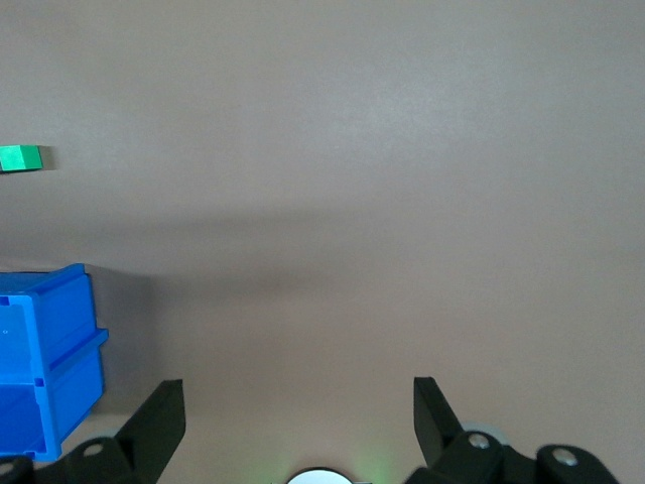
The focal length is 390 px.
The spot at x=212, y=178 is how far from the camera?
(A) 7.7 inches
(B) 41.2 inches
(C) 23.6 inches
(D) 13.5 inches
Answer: (C) 23.6 inches
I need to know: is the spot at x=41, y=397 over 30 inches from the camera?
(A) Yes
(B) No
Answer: (B) No
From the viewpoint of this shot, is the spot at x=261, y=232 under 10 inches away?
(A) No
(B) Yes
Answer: (A) No
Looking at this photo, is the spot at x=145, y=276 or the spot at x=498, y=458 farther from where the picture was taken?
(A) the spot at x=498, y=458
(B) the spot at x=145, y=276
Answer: (B) the spot at x=145, y=276
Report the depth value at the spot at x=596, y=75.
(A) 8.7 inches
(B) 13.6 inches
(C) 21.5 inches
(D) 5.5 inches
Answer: (C) 21.5 inches
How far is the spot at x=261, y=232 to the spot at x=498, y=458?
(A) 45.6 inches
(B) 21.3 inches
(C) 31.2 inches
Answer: (B) 21.3 inches
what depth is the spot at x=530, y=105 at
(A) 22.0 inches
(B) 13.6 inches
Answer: (A) 22.0 inches
